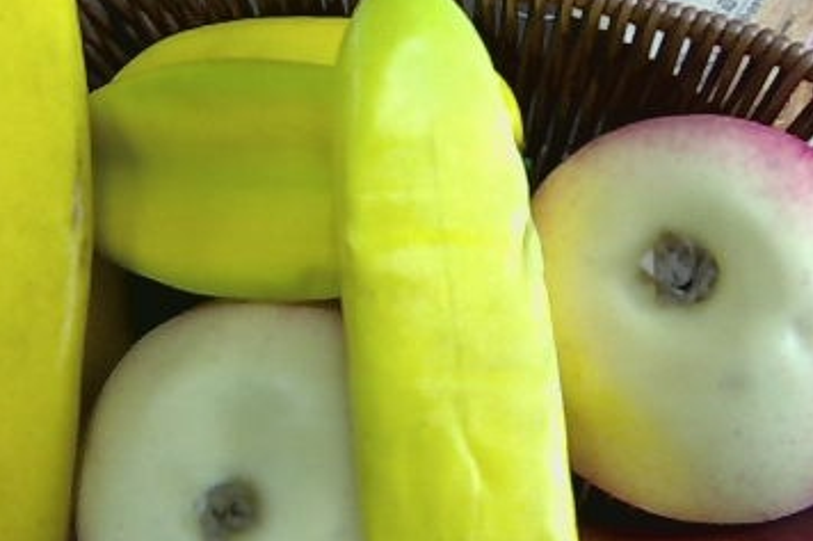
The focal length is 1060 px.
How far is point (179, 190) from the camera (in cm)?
21.4
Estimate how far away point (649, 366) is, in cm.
18.6
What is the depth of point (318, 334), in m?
0.21
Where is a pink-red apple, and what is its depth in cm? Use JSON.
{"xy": [729, 281], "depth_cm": 18.5}
